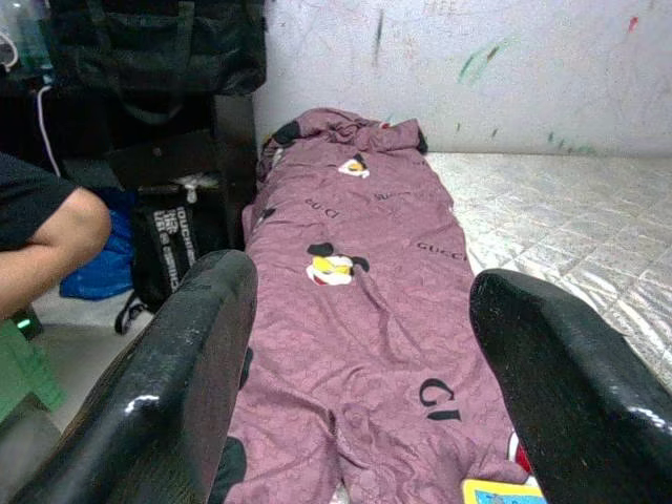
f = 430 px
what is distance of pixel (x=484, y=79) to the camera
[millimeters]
1275 millimeters.

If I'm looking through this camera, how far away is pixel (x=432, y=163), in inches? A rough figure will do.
50 inches.

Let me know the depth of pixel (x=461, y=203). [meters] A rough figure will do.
1.03 meters.

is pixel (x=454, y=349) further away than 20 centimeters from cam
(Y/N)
Y.

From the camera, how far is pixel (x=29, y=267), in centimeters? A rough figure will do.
70 centimeters.

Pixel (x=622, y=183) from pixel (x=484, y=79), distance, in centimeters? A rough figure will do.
48 centimeters.

